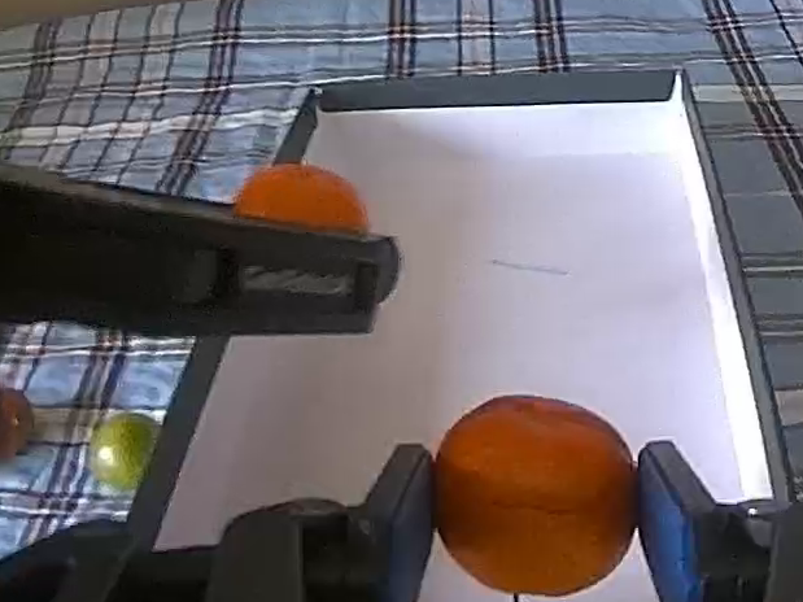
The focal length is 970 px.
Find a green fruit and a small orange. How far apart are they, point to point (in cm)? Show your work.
Green fruit: pixel (121, 443), depth ≈ 29.1 cm
Small orange: pixel (531, 478), depth ≈ 12.6 cm
Offset in the image plane ≈ 13.9 cm
Depth offset = 29.1 - 12.6 = 16.5 cm
Distance = √(offset in the image plane² + depth offset²) = √(13.9² + 16.5²) = 21.6 cm
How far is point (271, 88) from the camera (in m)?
0.521
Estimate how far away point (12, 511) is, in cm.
28.8
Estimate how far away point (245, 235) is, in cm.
15.3
